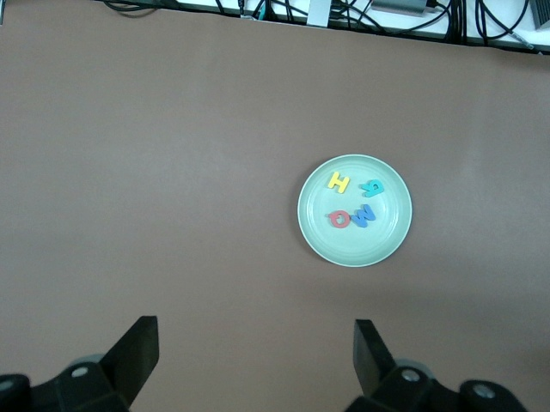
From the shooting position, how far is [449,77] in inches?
23.69

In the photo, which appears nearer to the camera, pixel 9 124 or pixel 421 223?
pixel 421 223

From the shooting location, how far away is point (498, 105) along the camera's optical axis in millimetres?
597

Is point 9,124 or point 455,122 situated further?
point 9,124

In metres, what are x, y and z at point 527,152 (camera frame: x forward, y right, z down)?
(0.595, 0.450, -0.103)

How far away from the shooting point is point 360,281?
613 mm

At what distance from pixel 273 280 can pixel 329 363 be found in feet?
0.613

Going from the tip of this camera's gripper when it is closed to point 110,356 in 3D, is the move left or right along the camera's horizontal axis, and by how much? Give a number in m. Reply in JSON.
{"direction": "left", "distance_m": 0.050}

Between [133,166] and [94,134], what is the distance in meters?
0.102

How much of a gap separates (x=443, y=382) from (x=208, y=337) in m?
0.444

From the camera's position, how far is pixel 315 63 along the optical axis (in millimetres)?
616

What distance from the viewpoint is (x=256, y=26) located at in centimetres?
62.2

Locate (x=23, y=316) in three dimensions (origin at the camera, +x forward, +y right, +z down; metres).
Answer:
(0.647, -0.498, 0.209)

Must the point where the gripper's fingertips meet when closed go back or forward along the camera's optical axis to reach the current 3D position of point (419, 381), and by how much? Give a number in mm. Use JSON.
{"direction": "back", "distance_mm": 63}

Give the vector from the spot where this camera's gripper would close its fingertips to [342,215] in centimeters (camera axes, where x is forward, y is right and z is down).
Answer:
(44.3, 12.8, -5.2)

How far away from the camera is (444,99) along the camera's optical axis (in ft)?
1.976

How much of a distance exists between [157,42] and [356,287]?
1.954 ft

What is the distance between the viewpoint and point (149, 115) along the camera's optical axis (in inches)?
24.93

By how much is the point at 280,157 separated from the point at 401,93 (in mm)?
250

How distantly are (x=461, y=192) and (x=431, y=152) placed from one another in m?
0.090

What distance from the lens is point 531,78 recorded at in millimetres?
594

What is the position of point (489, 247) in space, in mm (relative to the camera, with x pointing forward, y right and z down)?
(600, 384, 69)

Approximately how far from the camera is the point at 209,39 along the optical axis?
627mm

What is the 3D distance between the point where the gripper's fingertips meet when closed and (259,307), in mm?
475
